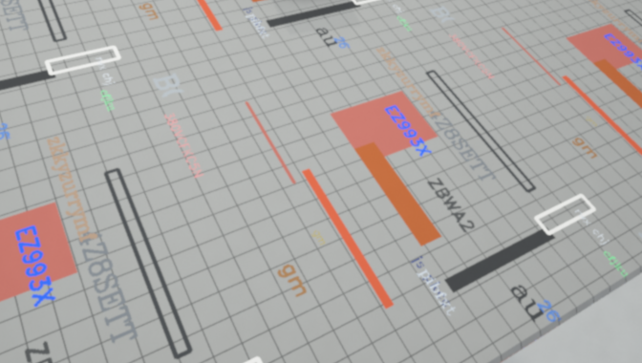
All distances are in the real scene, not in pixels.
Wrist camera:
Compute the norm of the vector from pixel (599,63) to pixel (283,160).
18.9cm
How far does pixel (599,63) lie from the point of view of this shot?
27.9cm
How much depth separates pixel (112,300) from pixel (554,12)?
13.0cm
